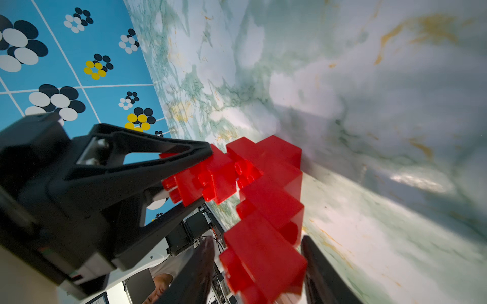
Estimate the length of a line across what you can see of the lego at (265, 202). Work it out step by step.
Real size: about 3.6 cm
Endpoints: (240, 190), (302, 222)
Apparent size = sqrt((302 - 240)^2 + (222 - 190)^2) = 70 px
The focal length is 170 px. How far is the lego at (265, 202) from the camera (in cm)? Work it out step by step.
Distance from the camera = focal length * real size / apparent size = 170 * 3.6 / 70 = 8.7 cm
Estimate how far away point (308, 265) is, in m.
0.076
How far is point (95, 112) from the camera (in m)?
0.517
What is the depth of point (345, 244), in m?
0.120
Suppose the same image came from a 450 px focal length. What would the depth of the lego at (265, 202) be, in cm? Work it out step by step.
Distance from the camera = focal length * real size / apparent size = 450 * 3.6 / 70 = 23.1 cm
